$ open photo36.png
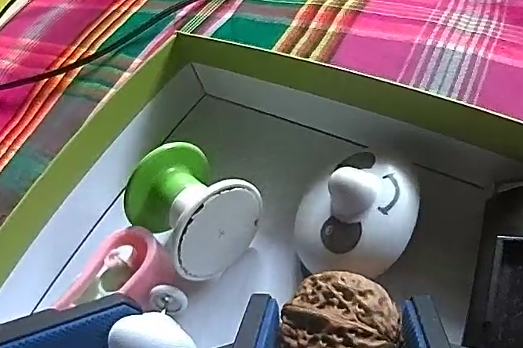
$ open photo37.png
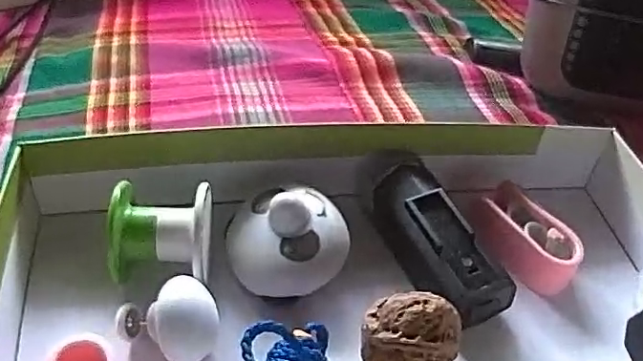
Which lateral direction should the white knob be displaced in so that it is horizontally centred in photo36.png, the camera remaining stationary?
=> Left.
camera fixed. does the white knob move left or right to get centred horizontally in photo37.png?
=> Right.
